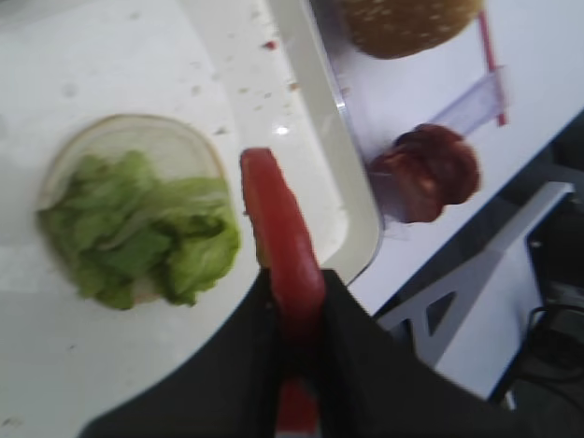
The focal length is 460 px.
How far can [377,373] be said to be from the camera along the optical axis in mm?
71

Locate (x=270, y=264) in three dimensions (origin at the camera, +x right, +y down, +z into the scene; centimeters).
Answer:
(-0.5, 1.0, 10.1)

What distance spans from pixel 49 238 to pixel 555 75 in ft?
1.51

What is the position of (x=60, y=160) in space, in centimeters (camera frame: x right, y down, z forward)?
(-10.2, -2.6, 20.4)

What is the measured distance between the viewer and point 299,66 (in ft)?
0.89

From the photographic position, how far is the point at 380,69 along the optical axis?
318 millimetres

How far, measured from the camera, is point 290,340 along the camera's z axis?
99 millimetres

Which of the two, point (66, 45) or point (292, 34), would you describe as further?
point (292, 34)

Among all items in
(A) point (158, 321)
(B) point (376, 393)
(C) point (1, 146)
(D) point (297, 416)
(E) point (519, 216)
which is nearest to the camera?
(B) point (376, 393)

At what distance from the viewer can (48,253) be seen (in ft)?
0.72

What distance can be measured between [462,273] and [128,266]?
0.35 m

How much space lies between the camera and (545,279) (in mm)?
440

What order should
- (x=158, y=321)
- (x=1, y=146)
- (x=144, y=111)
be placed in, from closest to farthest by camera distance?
(x=1, y=146)
(x=144, y=111)
(x=158, y=321)

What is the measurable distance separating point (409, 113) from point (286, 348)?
0.28m

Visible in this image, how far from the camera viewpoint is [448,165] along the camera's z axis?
288 mm

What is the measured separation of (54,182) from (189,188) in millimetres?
59

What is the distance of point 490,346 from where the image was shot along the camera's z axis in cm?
47.9

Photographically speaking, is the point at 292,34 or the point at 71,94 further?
the point at 292,34

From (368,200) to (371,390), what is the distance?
243 millimetres

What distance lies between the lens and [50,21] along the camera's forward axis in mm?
202

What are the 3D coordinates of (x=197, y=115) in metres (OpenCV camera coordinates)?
(-0.051, -0.056, 0.247)

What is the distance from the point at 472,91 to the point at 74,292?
1.075 ft

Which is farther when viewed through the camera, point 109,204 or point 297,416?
point 109,204
